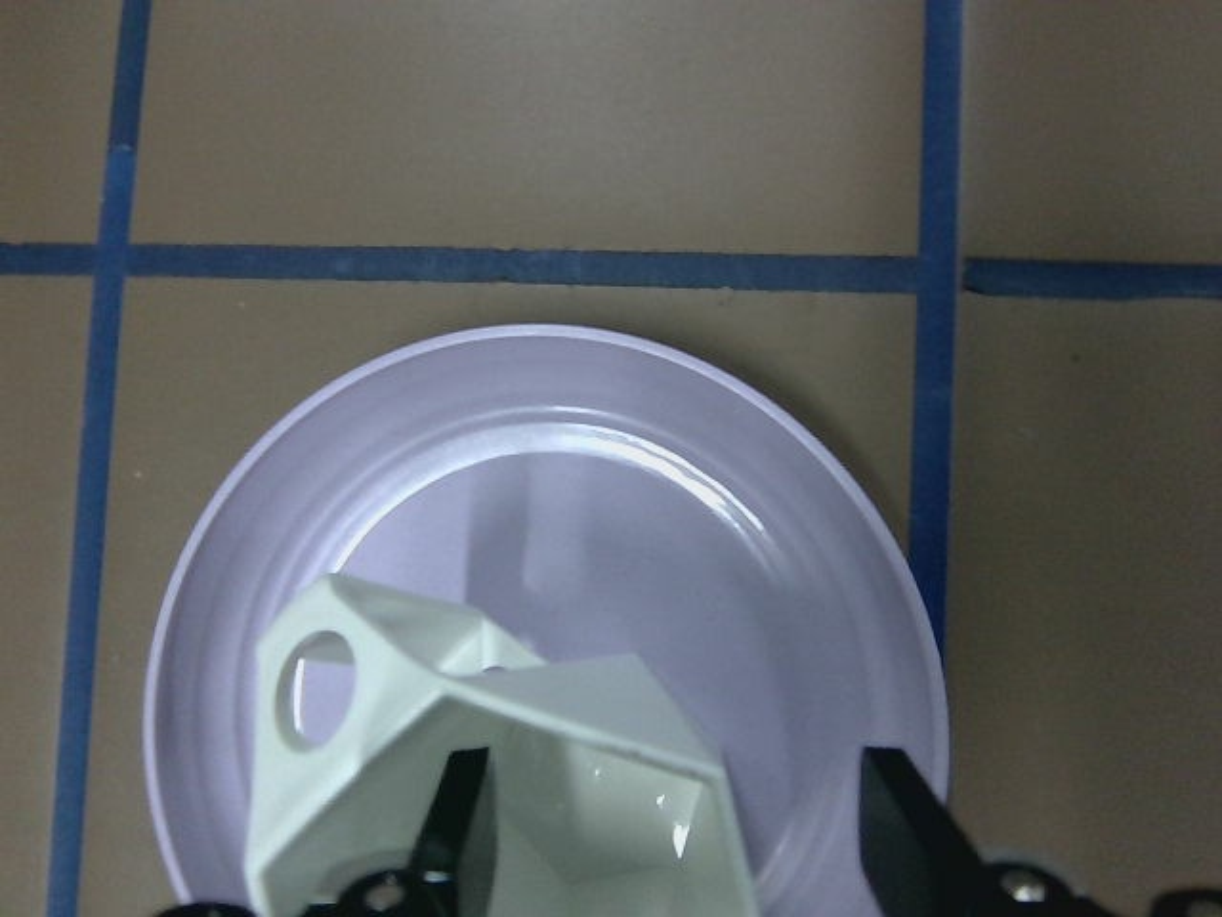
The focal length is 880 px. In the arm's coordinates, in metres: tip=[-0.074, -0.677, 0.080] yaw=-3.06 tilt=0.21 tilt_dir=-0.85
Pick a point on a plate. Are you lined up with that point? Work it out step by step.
Plate: pixel (587, 486)
Where the gripper would land: (699, 698)
Offset right in the picture ≈ -0.029 m
Offset up in the picture ≈ 0.057 m
Picture right, in the arm's axes = (cos(yaw), sin(yaw)) = (cos(-3.06), sin(-3.06)) = (-0.997, -0.082)
Picture up, in the arm's axes = (-sin(yaw), cos(yaw)) = (0.082, -0.997)
Move = offset right · picture right + offset up · picture up = -0.029 · (-0.997, -0.082) + 0.057 · (0.082, -0.997) = (0.034, -0.054) m
New position = tip + move = (-0.074, -0.677) + (0.034, -0.054) = (-0.040, -0.731) m
Length of the move = √(0.034² + (-0.054)²) = 0.064 m
Lined up (within 0.02 m)? 0.064 ≥ 0.02, so no
